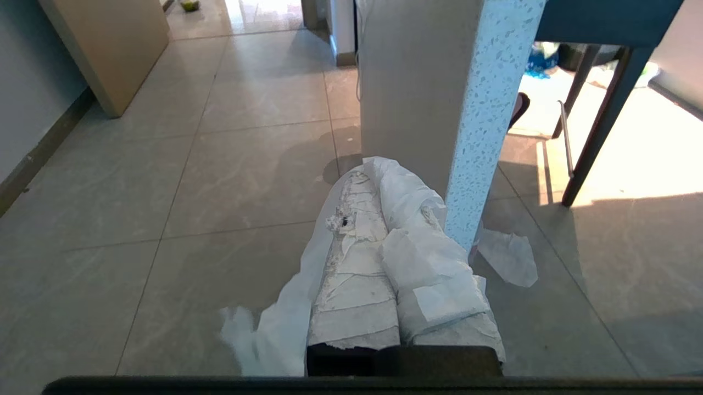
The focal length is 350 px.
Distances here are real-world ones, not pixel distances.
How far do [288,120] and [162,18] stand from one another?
1452 mm

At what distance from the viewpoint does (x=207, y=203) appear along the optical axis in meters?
1.25

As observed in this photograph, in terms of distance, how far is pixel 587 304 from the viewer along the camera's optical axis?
930 mm

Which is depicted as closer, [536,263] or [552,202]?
[536,263]

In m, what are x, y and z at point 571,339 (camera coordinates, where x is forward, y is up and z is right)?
(0.866, -0.344, 0.541)

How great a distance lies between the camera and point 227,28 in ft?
8.38

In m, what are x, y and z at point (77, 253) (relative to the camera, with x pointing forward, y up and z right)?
(1.112, -0.169, -0.865)

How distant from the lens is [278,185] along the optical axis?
1310 mm

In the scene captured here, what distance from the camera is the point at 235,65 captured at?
6.847 feet

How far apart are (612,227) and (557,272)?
29.1 centimetres

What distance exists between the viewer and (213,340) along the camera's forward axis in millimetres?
897

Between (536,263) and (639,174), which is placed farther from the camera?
(639,174)

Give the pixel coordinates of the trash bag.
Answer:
(409, 199)

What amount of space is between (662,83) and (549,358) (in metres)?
1.62

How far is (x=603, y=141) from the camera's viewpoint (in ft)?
3.27

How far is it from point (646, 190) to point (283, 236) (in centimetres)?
125.7

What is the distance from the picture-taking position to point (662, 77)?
5.483ft

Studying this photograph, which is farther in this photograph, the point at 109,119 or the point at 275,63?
the point at 275,63
